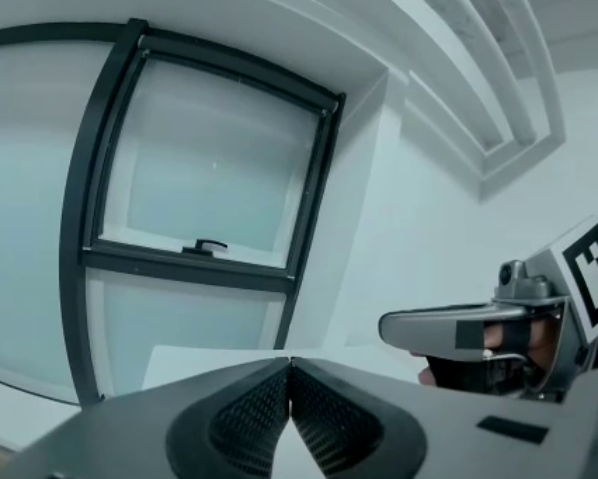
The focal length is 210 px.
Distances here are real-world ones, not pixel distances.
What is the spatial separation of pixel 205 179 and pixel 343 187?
1.674ft

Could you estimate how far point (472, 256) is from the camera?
1147 mm

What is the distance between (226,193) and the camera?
0.783 metres

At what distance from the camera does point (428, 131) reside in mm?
809

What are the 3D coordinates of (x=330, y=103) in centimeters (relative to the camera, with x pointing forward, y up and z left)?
(82.1, 58.0, -13.8)

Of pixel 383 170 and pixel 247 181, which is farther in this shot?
pixel 247 181

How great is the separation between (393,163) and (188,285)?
35.06 inches

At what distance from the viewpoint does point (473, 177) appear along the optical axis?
3.397 ft

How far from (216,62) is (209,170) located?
40.7 cm

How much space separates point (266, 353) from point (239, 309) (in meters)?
0.354

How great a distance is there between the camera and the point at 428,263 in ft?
3.050

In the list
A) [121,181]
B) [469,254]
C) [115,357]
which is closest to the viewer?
[121,181]

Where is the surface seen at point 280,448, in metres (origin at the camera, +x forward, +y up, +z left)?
(0.274, -0.368, 0.028)

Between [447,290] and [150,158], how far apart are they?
155.2 cm

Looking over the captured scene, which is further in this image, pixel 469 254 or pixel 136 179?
pixel 469 254

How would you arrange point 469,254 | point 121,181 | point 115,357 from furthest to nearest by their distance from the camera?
point 469,254 → point 115,357 → point 121,181

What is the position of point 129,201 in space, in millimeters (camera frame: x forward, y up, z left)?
(635, 146, 609)

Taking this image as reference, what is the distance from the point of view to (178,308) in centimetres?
76.9

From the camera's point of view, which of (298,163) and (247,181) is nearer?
(247,181)

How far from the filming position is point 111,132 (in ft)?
1.726

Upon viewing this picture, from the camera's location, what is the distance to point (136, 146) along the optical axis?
61.2 cm

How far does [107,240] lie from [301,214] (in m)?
0.758

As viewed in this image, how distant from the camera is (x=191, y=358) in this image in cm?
45.1
